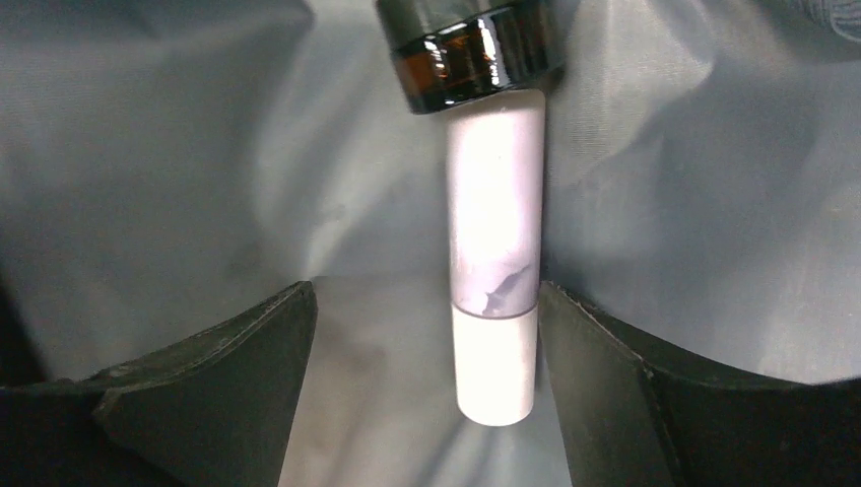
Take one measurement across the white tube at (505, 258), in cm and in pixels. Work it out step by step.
Physical size ≈ 2.9 cm
Opposite edges: (450, 258), (539, 258)
Size in pixels = 539 − 450 = 89 px
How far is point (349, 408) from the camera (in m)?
0.17
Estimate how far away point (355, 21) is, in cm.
13.0
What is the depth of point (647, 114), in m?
0.12
